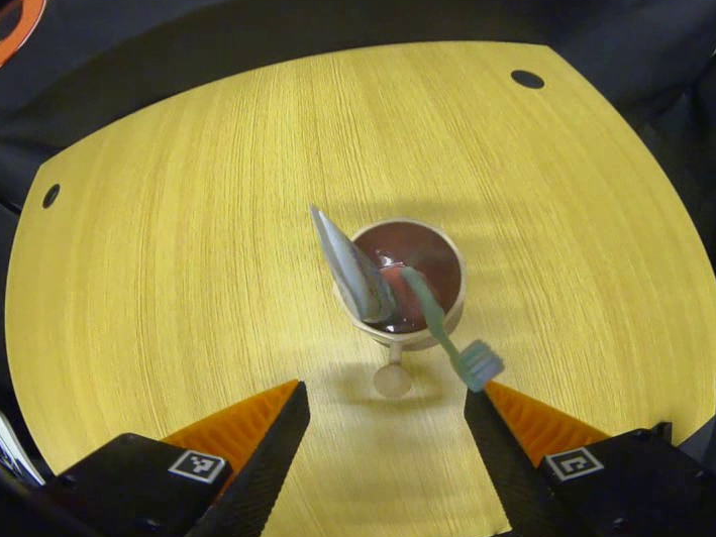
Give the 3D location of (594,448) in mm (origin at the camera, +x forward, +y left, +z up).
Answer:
(64, -70, -65)

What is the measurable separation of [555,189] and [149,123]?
2.112 feet

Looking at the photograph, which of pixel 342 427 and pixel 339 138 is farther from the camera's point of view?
pixel 339 138

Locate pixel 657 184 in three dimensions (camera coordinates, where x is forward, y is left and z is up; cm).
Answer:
(30.5, -43.9, 14.0)

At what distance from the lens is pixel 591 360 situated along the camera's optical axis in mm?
254

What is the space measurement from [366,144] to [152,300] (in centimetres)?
33.1

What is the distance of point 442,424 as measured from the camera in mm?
256

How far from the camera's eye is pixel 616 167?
1.055 ft

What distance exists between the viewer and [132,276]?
33.6cm

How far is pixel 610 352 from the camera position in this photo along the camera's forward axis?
25.2cm

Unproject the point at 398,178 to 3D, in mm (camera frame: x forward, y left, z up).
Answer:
(343, -44, 114)

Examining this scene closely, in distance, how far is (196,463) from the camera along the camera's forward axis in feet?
0.232

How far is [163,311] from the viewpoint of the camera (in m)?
0.318

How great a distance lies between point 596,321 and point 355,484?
0.998 ft

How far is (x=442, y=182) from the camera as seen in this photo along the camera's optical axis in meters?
0.336

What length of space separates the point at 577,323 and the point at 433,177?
238 millimetres

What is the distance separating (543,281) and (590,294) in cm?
6.0

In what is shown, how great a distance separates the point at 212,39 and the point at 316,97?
0.741 ft

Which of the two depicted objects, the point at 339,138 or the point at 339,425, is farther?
the point at 339,138

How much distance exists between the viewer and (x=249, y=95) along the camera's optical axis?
0.414 meters
